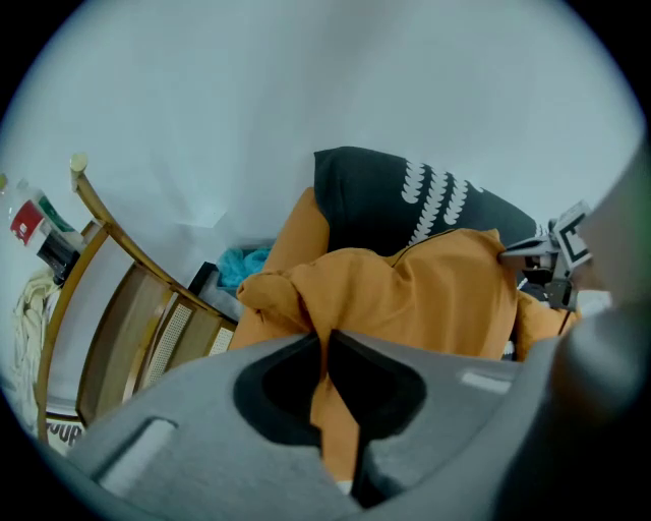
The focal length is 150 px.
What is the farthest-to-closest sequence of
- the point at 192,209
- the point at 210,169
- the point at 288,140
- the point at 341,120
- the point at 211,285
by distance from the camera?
the point at 211,285, the point at 192,209, the point at 210,169, the point at 288,140, the point at 341,120

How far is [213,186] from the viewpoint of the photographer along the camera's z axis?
0.441m

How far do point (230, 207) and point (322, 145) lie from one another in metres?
0.403

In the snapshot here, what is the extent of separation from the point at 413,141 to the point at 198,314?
1.137m

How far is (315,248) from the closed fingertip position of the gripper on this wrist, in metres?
0.199

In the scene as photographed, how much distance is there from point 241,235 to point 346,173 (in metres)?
0.509

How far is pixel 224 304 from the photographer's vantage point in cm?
77.7

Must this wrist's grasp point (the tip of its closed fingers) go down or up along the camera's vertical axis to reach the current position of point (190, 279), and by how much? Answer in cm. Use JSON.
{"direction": "down", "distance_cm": 6.5}

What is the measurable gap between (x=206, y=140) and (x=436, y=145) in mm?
615

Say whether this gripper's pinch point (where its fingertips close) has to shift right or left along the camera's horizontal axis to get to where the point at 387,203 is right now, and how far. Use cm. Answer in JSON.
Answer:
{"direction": "right", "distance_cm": 13.5}

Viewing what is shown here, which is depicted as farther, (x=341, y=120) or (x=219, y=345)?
(x=219, y=345)

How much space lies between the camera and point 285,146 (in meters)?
0.331

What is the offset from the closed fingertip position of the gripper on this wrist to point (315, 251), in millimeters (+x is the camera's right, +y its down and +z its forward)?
(-27, -65, 182)

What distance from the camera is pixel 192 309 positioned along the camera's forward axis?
2.211ft

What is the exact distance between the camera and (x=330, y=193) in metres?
0.330

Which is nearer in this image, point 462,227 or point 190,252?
point 462,227

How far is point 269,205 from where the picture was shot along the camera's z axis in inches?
18.99

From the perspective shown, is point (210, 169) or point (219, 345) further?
point (219, 345)

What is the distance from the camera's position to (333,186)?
12.83 inches

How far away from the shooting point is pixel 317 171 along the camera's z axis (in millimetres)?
320

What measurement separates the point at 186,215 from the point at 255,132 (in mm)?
480

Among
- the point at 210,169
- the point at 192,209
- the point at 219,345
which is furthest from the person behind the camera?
the point at 219,345

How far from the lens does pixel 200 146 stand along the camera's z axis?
326 millimetres

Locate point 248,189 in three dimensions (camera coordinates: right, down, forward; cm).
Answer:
(-25.0, -22.2, 44.6)

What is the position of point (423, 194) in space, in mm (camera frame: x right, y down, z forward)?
(229, -147, 309)

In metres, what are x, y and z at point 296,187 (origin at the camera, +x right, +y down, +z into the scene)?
(-0.085, -0.205, 0.421)

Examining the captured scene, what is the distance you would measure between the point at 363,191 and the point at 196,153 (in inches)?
20.72
